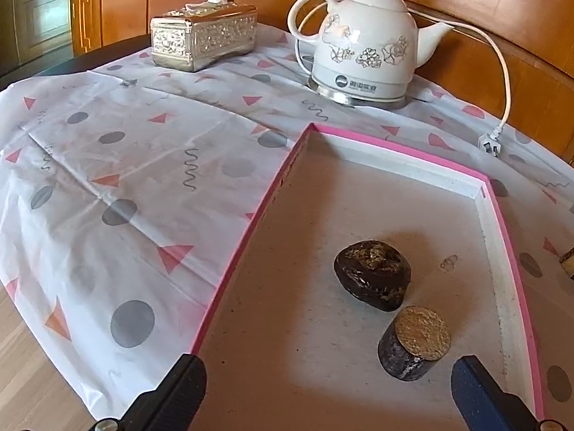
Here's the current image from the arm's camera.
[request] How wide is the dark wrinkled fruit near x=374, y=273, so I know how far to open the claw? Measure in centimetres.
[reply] 4.6 cm.
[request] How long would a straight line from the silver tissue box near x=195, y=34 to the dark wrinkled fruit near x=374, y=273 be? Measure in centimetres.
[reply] 46.9 cm.
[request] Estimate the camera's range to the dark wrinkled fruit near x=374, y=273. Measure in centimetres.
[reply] 19.3 cm.
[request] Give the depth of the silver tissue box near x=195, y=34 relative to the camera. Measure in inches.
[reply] 15.6 in.
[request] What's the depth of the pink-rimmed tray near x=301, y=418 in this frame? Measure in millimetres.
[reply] 154 mm.
